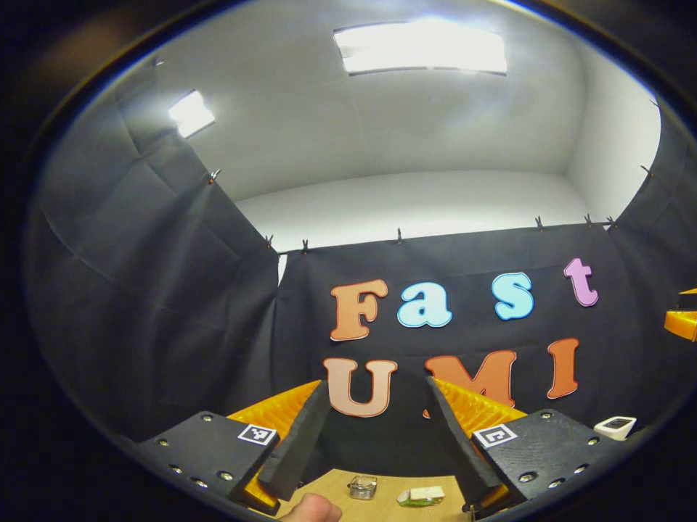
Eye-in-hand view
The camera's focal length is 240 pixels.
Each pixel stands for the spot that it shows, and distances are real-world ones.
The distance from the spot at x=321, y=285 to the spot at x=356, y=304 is 213 mm.
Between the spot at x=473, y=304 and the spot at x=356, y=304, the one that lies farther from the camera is the spot at x=356, y=304.
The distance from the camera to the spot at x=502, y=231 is 1011 mm.
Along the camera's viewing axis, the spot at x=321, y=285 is 1107 mm out.
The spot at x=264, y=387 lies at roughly 769 mm from the camera.
